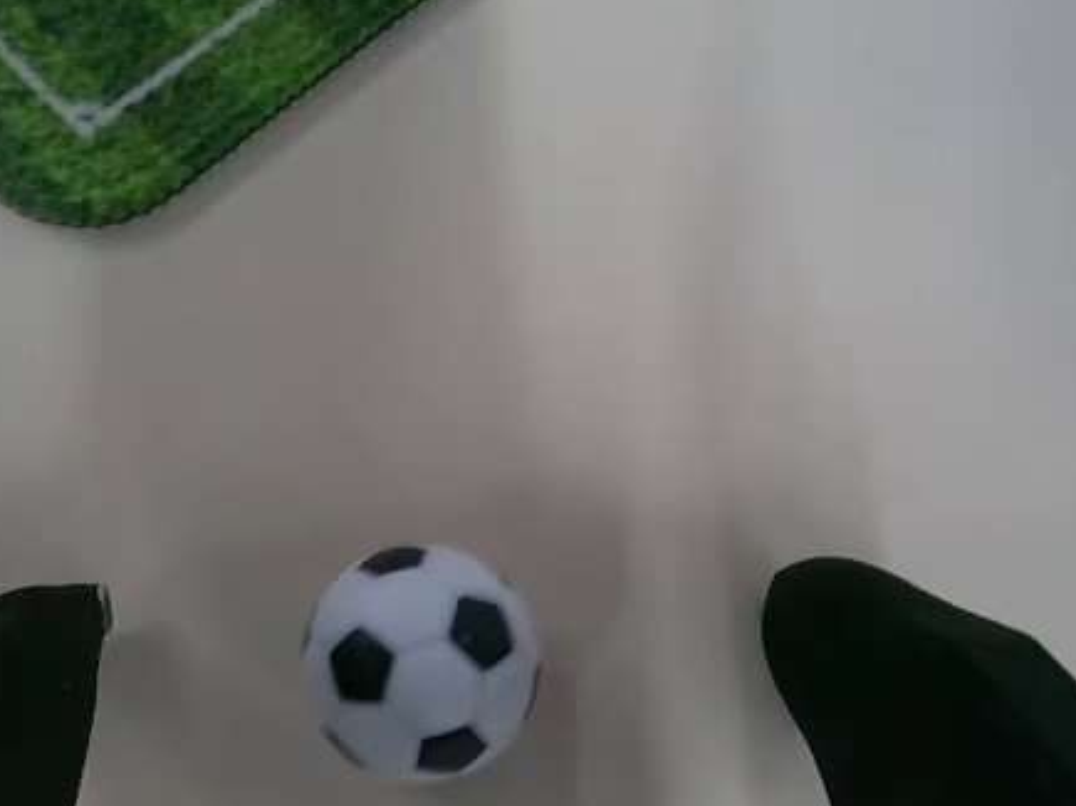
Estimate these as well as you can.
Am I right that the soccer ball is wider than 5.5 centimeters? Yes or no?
no
